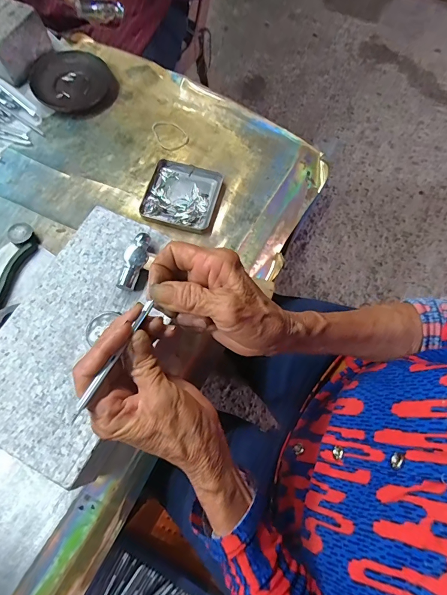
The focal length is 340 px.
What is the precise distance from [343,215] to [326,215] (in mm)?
52

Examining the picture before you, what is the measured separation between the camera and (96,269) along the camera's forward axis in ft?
1.161

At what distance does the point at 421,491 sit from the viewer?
20.7cm

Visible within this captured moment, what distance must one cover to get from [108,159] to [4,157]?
0.153 metres

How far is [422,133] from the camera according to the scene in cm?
123.8

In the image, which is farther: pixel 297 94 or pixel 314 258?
pixel 297 94

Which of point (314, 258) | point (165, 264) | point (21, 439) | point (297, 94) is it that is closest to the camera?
point (165, 264)

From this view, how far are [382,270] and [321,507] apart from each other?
2.948 feet

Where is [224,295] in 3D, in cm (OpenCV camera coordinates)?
(0.1, -0.1, 23.0)

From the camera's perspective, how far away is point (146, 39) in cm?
67.3

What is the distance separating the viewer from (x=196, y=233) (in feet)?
1.516

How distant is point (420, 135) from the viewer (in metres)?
1.237

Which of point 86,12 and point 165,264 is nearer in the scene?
point 165,264

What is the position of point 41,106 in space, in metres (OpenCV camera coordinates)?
(-0.279, -0.294, 0.525)

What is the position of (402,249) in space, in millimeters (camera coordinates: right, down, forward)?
(557, -148, 1066)

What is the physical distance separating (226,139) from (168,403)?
428 millimetres

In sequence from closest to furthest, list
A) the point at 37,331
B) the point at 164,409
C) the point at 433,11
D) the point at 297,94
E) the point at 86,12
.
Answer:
the point at 164,409 < the point at 37,331 < the point at 86,12 < the point at 297,94 < the point at 433,11

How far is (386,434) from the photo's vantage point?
26.4 centimetres

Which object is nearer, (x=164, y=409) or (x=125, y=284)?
(x=164, y=409)

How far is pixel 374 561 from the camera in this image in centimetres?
21.2

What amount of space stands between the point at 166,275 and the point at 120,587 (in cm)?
52.2

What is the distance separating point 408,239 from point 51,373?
1.094 meters

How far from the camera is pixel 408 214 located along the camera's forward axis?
1.110m
